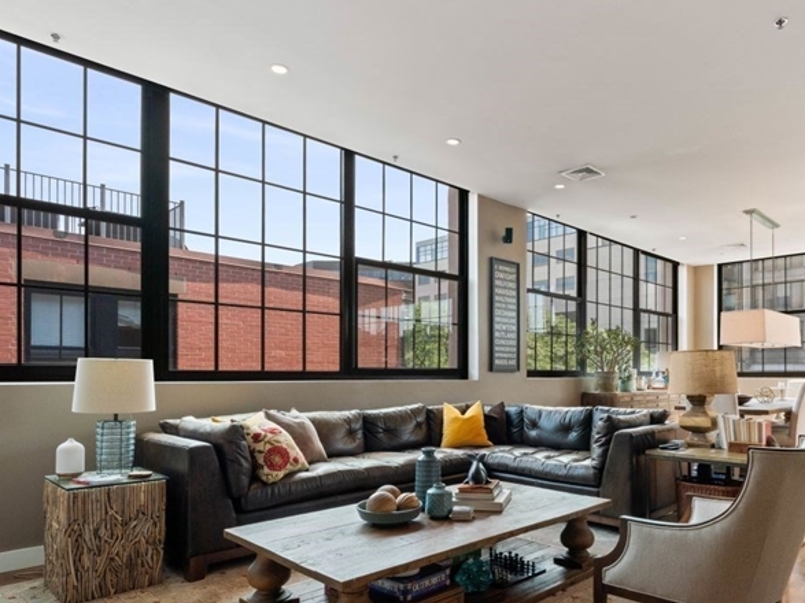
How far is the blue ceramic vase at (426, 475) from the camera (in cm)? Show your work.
Edges: (424, 447), (422, 504)
Physical size ≈ 27.4 cm
Size in the image = √((424 − 422)² + (504 − 447)²) = 57 px
Focal length ≈ 610 px
Distance = focal length × physical size ÷ size in the image = 610 × 27.4 ÷ 57 = 293.2 cm
